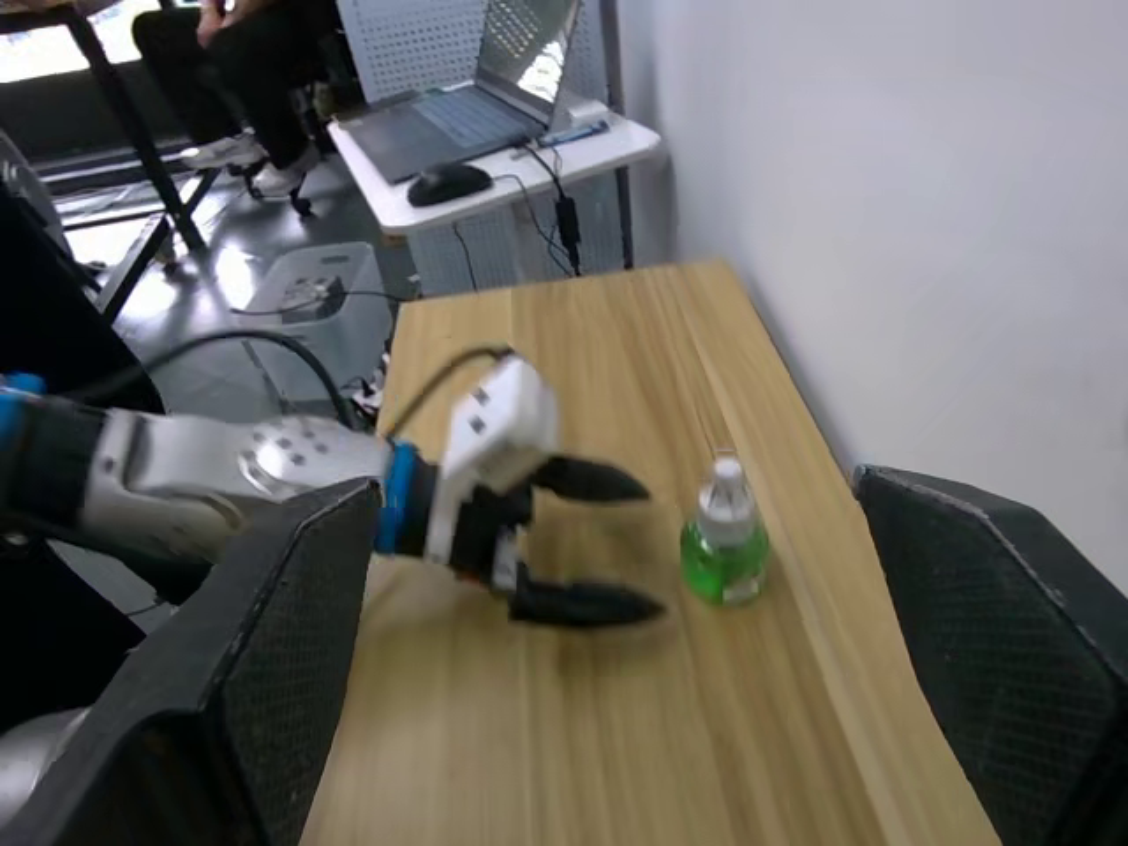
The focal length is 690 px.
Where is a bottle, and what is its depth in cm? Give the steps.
Location: (721, 540)
Endpoints: (682, 529), (765, 529)
Apparent size = 765 − 682 = 83 px
Real size ≈ 4.0 cm
Depth = focal length × real size ÷ apparent size = 690 × 4.0 ÷ 83 = 33.3 cm
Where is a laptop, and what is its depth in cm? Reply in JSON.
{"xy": [476, 106], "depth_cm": 110.7}
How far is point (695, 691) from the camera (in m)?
0.308
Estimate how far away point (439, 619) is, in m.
0.346
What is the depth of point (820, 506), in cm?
38.2
